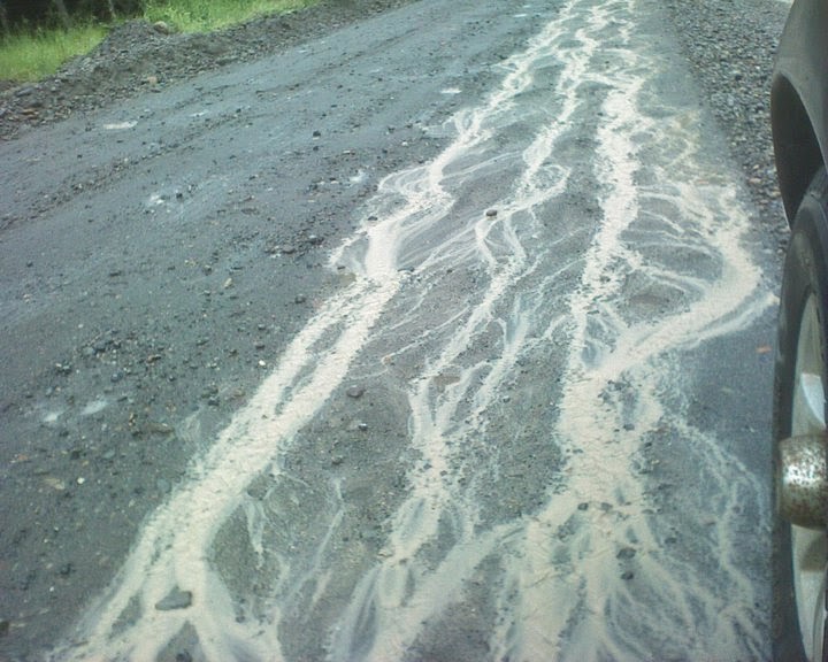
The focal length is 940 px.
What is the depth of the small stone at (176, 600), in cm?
260.7
